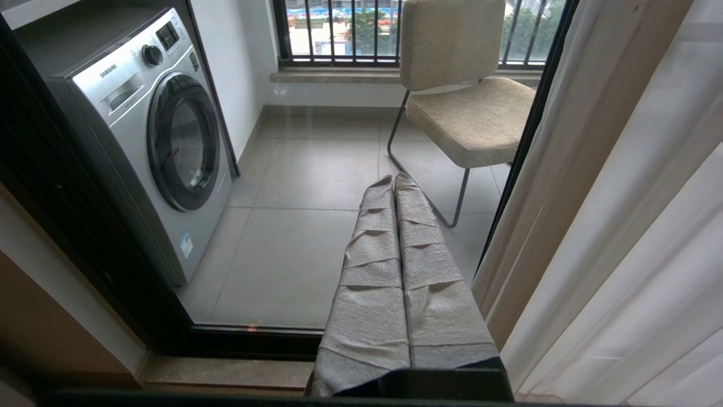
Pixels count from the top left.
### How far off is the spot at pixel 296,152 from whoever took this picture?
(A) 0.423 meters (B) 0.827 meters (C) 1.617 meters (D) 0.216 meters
C

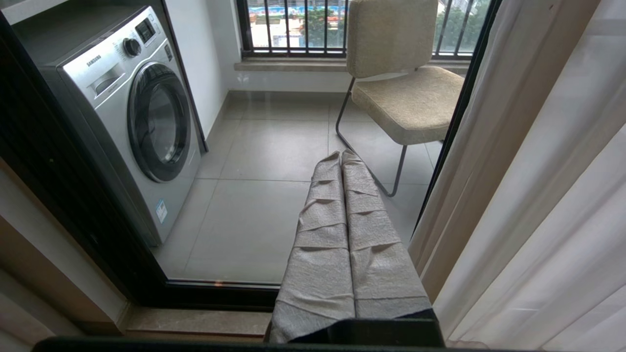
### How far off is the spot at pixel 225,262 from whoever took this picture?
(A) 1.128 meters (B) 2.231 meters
A

